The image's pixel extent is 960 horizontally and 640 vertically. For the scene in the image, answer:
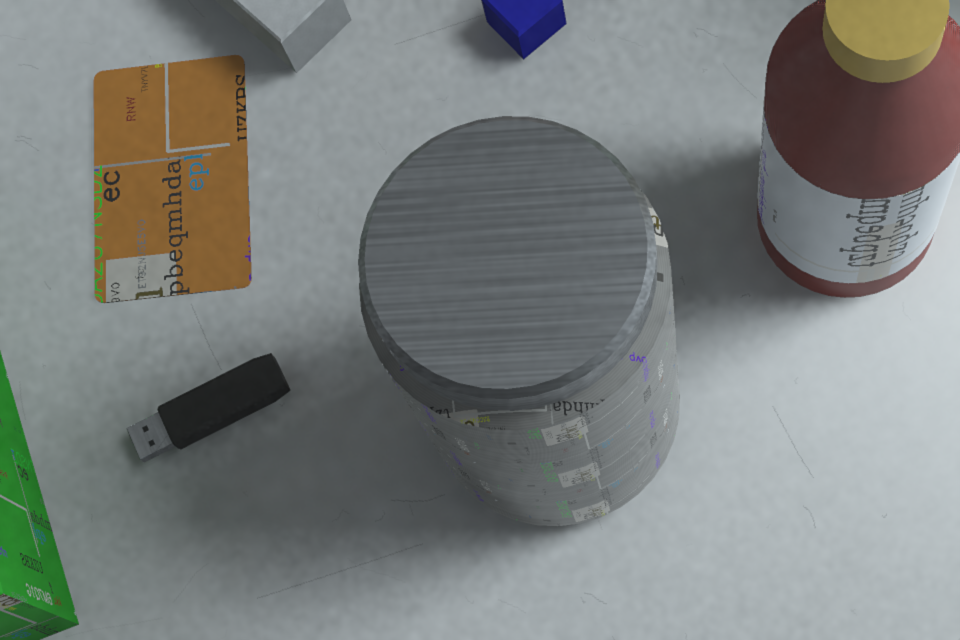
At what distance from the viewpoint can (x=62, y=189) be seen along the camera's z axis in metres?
0.621

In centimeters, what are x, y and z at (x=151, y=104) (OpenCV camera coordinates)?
(-11.4, -7.5, 62.6)

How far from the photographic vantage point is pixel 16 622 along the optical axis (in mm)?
545

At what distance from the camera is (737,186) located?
59.1 cm

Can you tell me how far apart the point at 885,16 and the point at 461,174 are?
112 mm

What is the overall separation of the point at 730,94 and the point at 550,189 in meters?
0.183

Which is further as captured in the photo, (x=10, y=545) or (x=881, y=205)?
(x=10, y=545)

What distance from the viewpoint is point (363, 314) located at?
45.4cm

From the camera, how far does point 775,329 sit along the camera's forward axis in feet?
1.888

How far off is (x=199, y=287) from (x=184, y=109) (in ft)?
0.216

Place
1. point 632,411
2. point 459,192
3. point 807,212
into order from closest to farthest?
point 459,192
point 632,411
point 807,212

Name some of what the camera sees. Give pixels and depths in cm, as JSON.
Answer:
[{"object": "bottle", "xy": [858, 141], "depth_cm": 47.1}, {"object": "card", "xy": [171, 180], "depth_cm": 61.6}]

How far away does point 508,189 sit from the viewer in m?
0.438

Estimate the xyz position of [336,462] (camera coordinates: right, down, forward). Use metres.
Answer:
(-0.046, 0.046, 0.580)

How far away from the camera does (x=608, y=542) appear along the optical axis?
56.2 cm

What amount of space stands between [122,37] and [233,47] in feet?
0.134

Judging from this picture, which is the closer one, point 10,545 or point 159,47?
point 10,545

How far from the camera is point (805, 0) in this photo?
60.8 cm
